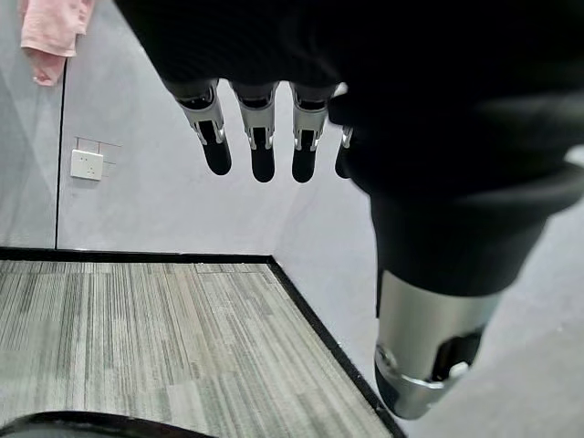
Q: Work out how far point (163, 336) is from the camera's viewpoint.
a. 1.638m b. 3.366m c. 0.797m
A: c
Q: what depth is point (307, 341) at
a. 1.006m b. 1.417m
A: a
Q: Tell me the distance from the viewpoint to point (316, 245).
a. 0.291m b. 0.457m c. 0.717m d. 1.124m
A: d
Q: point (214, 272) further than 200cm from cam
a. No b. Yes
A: a
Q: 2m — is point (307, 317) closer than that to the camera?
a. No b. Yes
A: b
